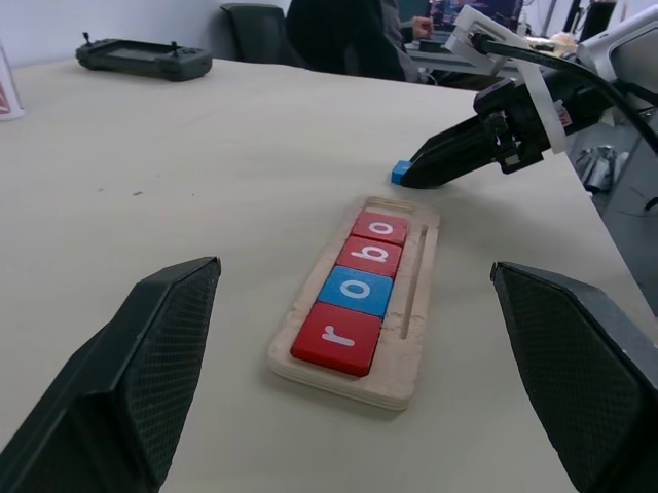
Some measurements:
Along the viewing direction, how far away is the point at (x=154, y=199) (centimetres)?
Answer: About 30.3 cm.
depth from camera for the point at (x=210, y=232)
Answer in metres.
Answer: That's 0.270 m.
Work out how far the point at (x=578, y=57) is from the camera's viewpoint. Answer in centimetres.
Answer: Depth: 27.6 cm.
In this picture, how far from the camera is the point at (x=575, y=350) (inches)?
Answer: About 2.8 in.
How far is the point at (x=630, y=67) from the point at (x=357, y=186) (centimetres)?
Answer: 20.0 cm
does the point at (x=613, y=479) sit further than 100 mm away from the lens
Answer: No
